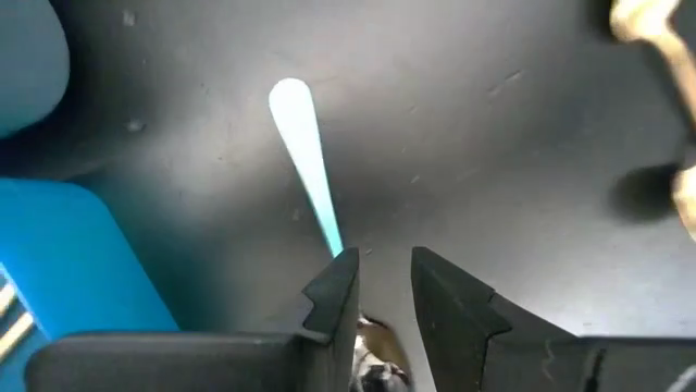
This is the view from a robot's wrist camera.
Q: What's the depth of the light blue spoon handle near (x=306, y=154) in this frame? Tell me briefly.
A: It's roughly 16.4 cm from the lens.
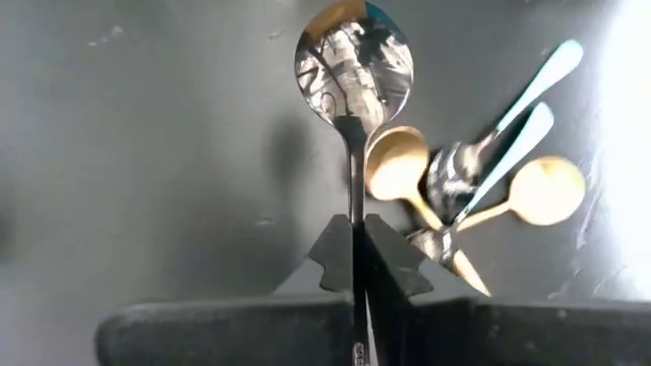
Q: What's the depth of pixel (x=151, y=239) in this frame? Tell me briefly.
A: It's roughly 16.3 cm from the lens.
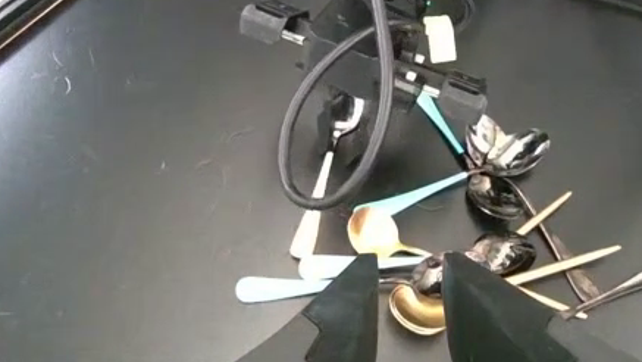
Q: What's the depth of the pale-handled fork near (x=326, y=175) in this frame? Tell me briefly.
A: It's roughly 37.2 cm from the lens.
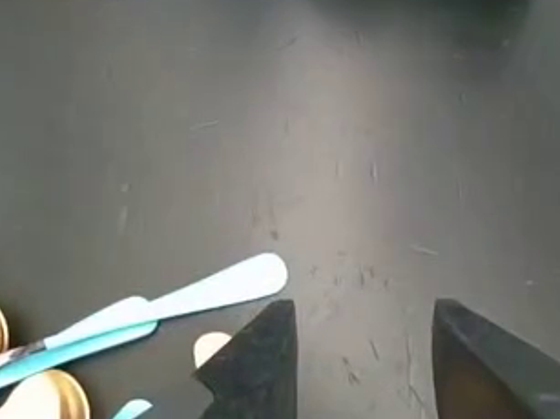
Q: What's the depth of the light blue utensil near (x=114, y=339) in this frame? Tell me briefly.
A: It's roughly 23.5 cm from the lens.
